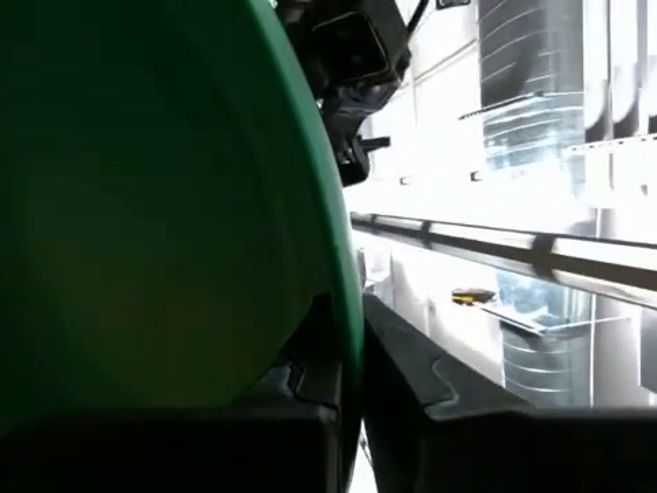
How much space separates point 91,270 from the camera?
0.491 ft

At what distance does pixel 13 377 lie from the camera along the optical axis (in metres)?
0.168

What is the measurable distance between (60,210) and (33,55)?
49mm

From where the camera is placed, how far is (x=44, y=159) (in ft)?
0.453

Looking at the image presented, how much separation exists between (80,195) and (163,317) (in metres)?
0.049

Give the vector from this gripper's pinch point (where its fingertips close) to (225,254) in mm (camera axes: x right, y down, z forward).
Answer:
(-34, -15, 23)

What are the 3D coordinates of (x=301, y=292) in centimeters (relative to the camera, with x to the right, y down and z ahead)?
(-0.8, 1.3, 12.4)

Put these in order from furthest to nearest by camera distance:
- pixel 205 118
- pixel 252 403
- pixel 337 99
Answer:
pixel 337 99 > pixel 205 118 > pixel 252 403

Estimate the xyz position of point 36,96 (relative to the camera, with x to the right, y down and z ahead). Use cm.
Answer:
(-9.1, -4.7, 13.0)

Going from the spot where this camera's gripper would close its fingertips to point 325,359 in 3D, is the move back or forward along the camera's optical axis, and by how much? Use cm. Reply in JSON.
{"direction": "back", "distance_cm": 3.6}

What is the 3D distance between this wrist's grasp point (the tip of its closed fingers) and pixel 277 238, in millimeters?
29

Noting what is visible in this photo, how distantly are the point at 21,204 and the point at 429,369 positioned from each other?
14.9 cm

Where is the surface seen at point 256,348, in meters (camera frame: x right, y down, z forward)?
(-0.023, 0.032, 0.140)

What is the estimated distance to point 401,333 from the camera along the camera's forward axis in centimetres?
8.5

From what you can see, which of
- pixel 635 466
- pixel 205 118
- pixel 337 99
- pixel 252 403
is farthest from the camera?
pixel 337 99

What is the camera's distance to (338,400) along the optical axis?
0.200ft

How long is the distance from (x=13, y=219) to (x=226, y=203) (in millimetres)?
86

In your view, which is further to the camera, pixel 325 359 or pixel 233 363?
pixel 233 363

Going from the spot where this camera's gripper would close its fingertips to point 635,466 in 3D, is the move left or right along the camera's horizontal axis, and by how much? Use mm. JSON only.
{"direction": "right", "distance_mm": 22}

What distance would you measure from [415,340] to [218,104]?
0.252 ft

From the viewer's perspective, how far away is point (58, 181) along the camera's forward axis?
0.140 m

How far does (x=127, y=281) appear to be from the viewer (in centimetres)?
14.7

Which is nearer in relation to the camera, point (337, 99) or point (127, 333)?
point (127, 333)

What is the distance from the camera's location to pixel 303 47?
0.977 ft

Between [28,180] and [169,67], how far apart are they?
0.070 meters

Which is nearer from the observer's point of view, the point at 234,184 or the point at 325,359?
the point at 325,359

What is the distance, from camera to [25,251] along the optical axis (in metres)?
0.153
